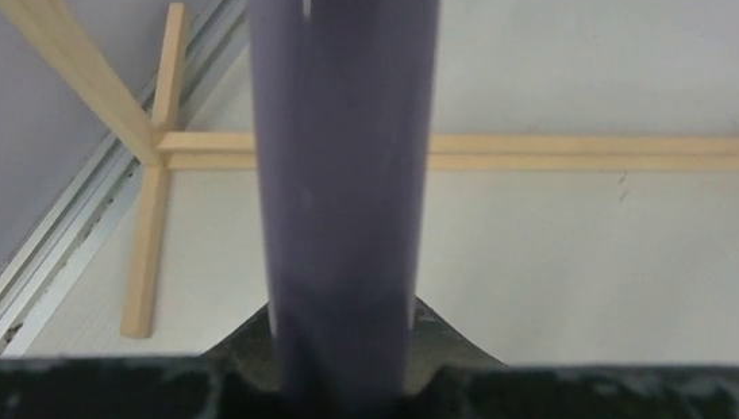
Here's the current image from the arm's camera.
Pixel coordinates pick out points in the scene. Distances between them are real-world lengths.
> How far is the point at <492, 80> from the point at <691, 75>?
17.2 cm
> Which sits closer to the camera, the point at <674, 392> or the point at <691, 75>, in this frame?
the point at <674, 392>
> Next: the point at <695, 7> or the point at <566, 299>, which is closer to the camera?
the point at <566, 299>
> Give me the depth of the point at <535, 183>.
46.5 cm
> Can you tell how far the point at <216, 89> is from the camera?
48.2 cm
